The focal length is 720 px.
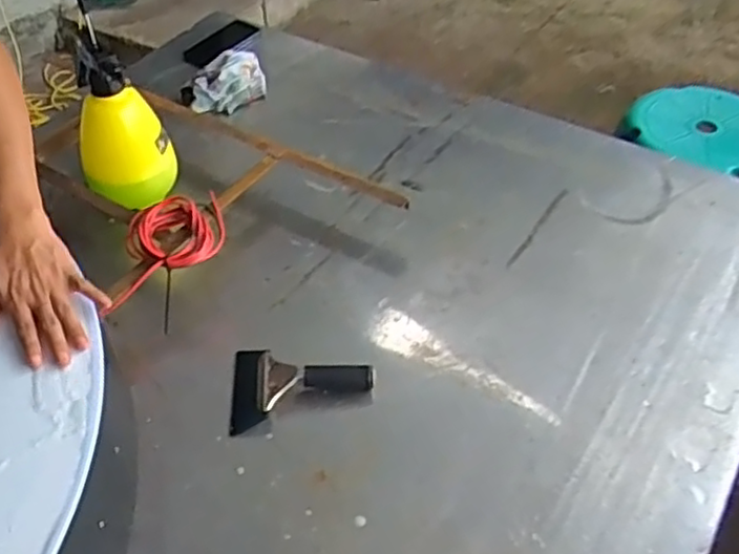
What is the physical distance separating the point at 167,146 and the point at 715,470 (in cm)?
85.8

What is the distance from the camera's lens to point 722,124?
1.455 meters

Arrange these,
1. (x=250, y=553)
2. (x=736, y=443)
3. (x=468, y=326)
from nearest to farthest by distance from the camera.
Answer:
(x=250, y=553)
(x=736, y=443)
(x=468, y=326)

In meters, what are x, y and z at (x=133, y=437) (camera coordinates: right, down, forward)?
(-0.285, 0.194, 0.857)

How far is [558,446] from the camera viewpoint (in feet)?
2.771

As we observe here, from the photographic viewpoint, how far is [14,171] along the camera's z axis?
817 millimetres

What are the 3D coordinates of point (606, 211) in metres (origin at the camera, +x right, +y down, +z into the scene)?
(0.376, -0.105, 1.181)

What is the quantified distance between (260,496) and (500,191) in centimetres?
66.0

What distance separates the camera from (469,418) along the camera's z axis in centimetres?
86.2

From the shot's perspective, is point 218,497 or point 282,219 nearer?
point 218,497

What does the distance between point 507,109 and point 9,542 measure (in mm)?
1054

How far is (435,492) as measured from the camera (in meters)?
0.802

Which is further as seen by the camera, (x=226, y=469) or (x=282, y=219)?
(x=282, y=219)

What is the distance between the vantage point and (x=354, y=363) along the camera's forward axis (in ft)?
2.957

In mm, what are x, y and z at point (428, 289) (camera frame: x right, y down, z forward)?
(83, 17, 1035)

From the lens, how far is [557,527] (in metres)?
0.781

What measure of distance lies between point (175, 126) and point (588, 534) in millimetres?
907

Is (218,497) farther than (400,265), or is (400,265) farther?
(400,265)

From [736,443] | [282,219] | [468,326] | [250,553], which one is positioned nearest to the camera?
[250,553]

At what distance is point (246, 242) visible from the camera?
1.104 m

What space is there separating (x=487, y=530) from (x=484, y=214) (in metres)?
0.547

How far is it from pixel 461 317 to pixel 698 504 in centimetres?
36.3

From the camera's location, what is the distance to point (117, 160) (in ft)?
3.480
